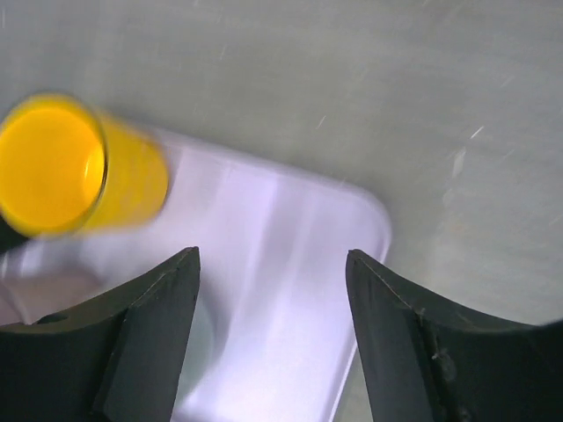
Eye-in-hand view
If the hand keeps moving straight where it points, how far until the fingertips are level with the yellow cup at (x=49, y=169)? A rough figure will do. 9 cm
Do you need to move left to be aligned with the yellow cup? Write 1 for yes and 0 for no. 1
